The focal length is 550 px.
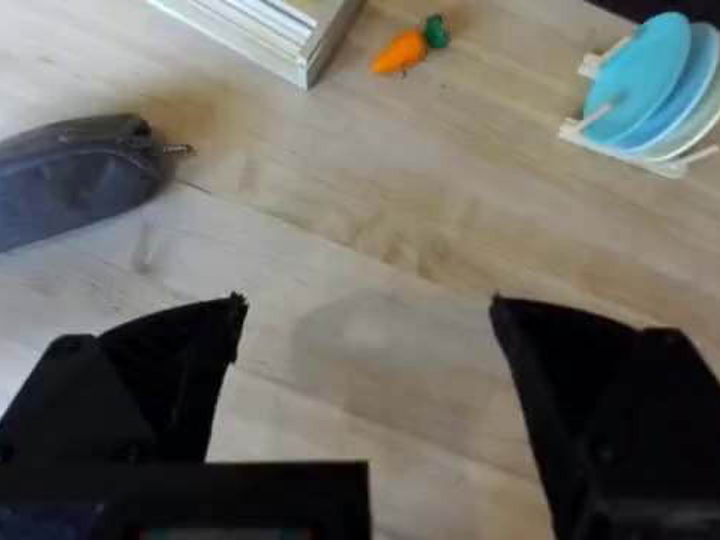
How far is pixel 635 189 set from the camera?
0.530 metres

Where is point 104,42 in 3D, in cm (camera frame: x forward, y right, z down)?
(49.9, -23.4, -20.8)

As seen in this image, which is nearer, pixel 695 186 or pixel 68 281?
pixel 68 281

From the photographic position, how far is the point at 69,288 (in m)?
0.483

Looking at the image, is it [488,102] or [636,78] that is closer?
[636,78]

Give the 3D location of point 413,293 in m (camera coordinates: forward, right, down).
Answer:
(0.506, 0.049, 0.021)

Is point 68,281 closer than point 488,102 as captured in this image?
Yes

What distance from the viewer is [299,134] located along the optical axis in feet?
1.670

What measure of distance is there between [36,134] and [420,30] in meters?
0.349

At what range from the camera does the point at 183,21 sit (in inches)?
19.89

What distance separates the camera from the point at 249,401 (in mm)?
488

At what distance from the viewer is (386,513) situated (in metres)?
0.489

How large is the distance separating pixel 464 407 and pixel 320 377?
13.4 cm

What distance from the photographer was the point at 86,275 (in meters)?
0.485

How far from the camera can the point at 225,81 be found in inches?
19.92

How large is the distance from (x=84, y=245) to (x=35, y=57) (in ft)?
0.582

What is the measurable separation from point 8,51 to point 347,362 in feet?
1.360

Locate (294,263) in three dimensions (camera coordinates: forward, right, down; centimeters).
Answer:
(50.0, -5.9, -0.6)

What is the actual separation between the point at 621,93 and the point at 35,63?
1.718 feet

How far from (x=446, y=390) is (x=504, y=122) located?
261 mm

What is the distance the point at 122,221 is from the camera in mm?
491
